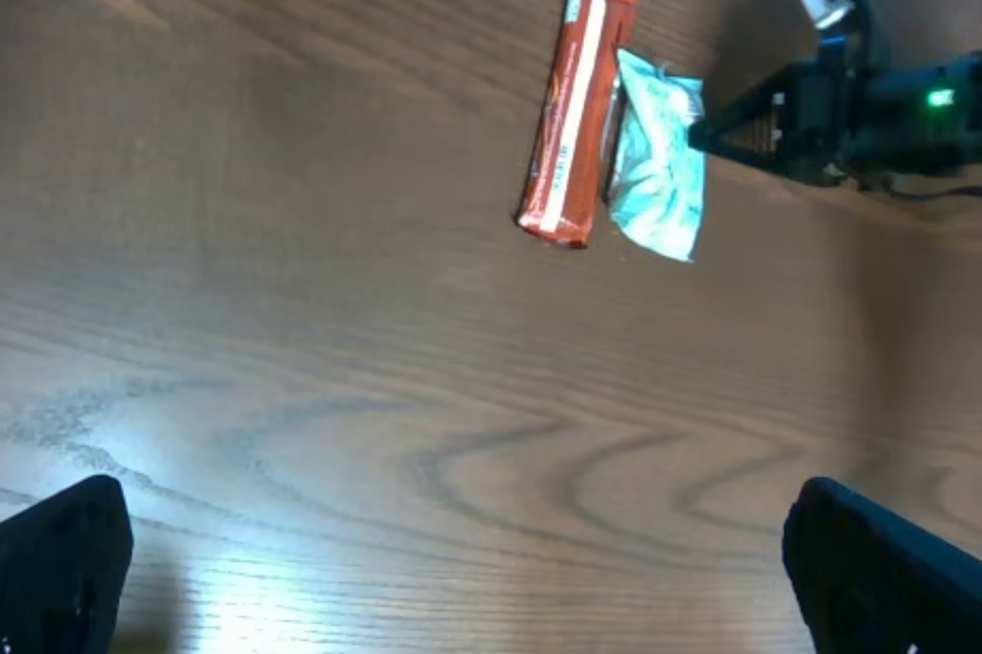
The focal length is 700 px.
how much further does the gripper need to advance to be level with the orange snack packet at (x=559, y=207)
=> Roughly 0.343 m.
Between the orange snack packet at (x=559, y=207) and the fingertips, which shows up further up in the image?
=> The orange snack packet at (x=559, y=207).
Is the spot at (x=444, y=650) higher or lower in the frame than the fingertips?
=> Lower.
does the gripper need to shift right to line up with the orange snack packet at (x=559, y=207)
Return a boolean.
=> True
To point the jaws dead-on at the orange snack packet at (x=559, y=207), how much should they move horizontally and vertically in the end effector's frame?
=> 0.067 m to the right; 0.085 m down.
